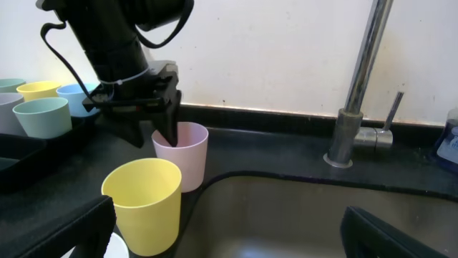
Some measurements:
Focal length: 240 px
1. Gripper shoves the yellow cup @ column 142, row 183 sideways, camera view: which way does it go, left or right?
left
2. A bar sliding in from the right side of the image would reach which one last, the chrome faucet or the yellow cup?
the yellow cup
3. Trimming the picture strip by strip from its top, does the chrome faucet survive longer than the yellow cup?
no
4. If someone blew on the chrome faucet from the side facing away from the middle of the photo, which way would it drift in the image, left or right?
left
